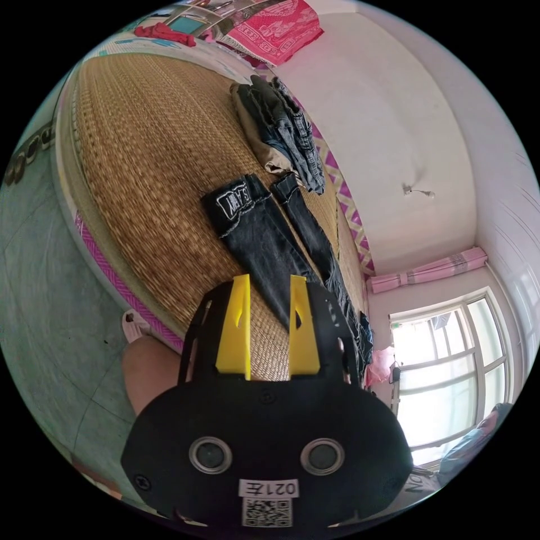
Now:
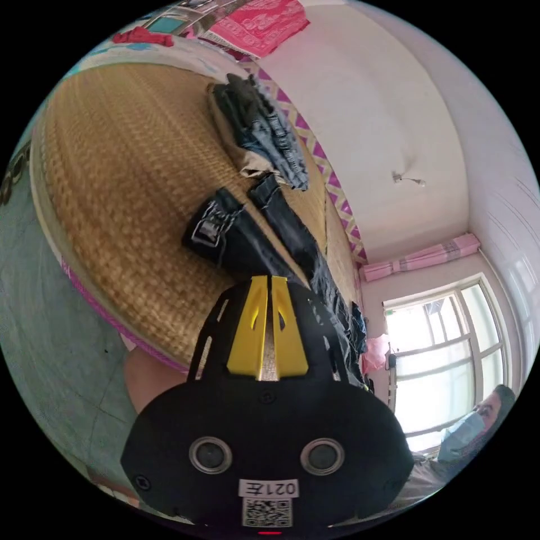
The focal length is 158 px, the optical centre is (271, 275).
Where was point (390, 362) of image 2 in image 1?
[394, 375]
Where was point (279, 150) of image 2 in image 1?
[300, 150]
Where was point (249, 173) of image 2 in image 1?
[272, 169]
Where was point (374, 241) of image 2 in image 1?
[383, 253]
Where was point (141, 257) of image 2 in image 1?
[167, 223]
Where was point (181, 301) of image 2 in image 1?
[204, 276]
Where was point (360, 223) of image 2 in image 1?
[370, 233]
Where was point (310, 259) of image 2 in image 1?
[326, 260]
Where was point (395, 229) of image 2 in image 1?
[403, 241]
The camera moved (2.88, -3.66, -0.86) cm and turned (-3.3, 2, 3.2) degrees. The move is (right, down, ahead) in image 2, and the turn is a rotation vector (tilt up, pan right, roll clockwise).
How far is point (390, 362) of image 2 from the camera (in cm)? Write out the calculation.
In image 1: (394, 375)
Lens distortion: too large to triangulate
Depth by eye ≈ 147.3 cm
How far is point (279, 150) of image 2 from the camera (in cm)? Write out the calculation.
In image 1: (300, 150)
Lens distortion: too large to triangulate
Depth by eye ≈ 34.2 cm
